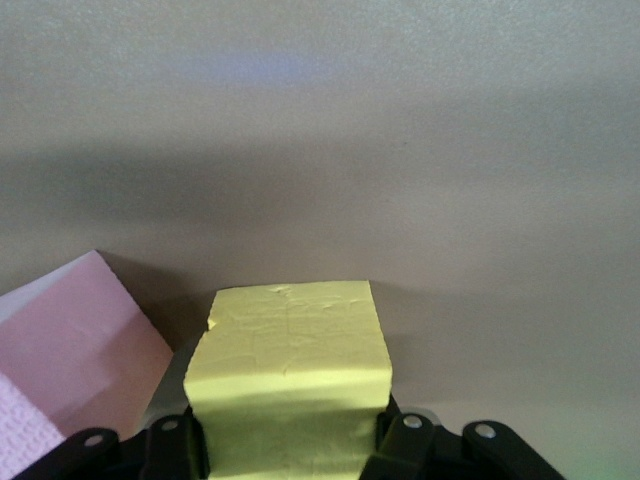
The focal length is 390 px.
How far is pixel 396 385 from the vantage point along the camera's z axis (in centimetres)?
18.5

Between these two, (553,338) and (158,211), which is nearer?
(158,211)

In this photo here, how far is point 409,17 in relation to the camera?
127mm

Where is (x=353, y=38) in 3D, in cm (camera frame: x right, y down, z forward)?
(1.0, -6.8, 12.9)

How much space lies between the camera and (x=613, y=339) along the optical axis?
17.5 cm

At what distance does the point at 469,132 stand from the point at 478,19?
0.036m

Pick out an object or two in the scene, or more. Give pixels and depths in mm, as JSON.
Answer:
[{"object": "yellow block", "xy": [290, 369], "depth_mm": 110}]

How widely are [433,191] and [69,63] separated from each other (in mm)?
138

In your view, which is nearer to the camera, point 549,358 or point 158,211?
point 158,211

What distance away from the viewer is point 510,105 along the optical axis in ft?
0.448

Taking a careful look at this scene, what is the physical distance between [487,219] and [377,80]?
0.069m

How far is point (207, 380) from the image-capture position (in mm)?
108

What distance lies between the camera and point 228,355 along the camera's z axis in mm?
117

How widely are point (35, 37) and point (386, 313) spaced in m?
0.165

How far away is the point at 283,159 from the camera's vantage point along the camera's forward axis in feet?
0.475

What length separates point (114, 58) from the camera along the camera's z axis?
132 millimetres

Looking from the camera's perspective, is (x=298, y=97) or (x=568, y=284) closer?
(x=298, y=97)

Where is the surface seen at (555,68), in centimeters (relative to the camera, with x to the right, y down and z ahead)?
(8.0, -6.0, 13.2)
